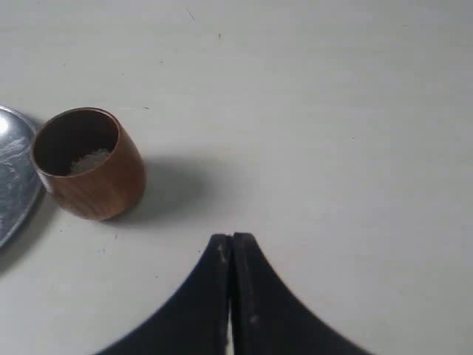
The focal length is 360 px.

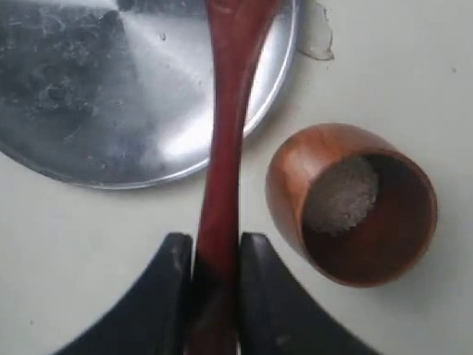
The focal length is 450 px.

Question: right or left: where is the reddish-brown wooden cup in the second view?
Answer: right

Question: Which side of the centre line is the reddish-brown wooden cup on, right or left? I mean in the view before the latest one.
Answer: left

